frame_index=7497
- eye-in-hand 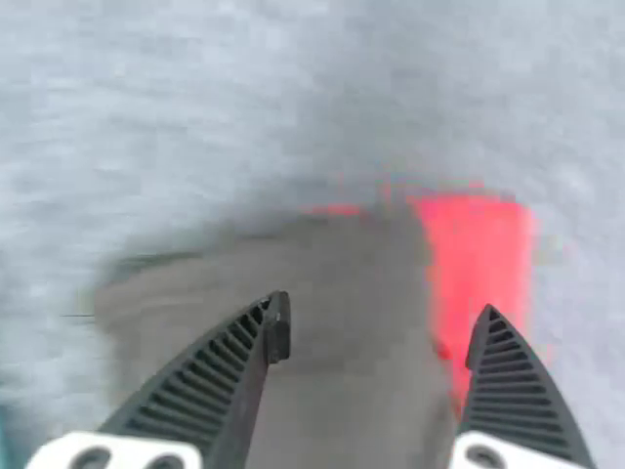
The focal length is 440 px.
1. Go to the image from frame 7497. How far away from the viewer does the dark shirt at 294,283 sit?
Around 0.212 meters
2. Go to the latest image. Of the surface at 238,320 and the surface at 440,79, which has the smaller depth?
The surface at 238,320
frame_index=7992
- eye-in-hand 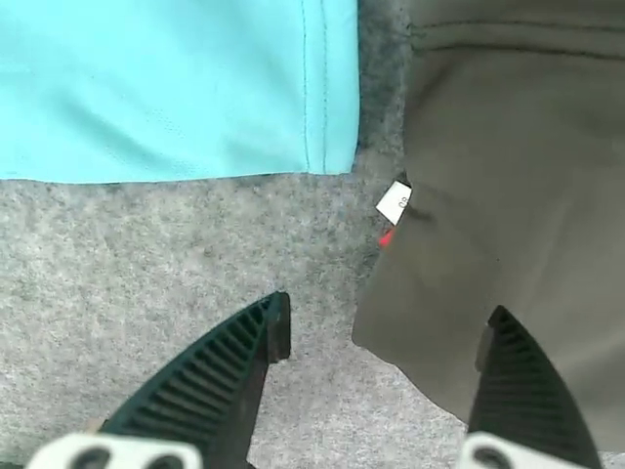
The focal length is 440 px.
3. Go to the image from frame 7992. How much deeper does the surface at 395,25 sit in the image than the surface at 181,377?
Around 0.064 meters
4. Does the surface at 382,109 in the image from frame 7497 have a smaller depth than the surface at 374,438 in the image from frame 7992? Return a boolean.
True
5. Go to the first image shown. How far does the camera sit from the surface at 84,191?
Around 0.201 meters
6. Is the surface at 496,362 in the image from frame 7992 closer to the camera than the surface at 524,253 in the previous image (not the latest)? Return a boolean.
True
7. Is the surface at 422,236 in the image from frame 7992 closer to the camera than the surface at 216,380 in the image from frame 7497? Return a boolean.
False
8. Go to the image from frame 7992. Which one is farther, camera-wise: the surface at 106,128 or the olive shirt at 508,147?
The surface at 106,128
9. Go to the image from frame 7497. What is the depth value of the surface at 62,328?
Around 0.202 meters
